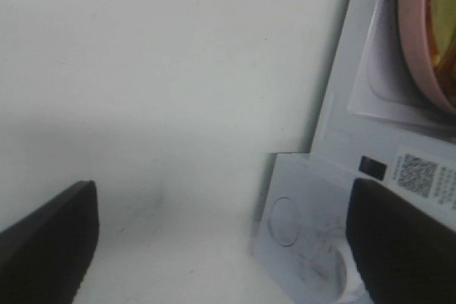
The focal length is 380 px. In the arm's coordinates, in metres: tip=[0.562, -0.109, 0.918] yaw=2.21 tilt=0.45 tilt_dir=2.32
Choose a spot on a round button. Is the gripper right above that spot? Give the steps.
Round button: pixel (283, 224)
Where the gripper would land: (116, 87)
Gap right in the picture ~ 0.110 m
Gap up in the picture ~ -0.110 m
Picture right, in the arm's axes = (cos(yaw), sin(yaw)) = (cos(2.21), sin(2.21)) = (-0.597, 0.803)
Picture up, in the arm's axes = (-sin(yaw), cos(yaw)) = (-0.803, -0.597)
Move = gap right * picture right + gap up * picture up = 0.110 * (-0.597, 0.803) + (-0.110) * (-0.803, -0.597) = (0.023, 0.154) m
New position = tip + move = (0.562, -0.109) + (0.023, 0.154) = (0.585, 0.045) m
Length of the move = sqrt(0.023**2 + 0.154**2) = 0.156 m
Lined up (within 0.02 m)? 0.156 >= 0.02, so no
